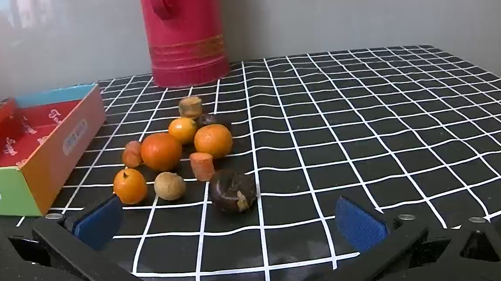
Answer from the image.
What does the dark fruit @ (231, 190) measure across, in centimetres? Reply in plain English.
3.9 centimeters, roughly.
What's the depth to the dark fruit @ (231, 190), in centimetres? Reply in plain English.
The dark fruit @ (231, 190) sits about 25.1 centimeters away.
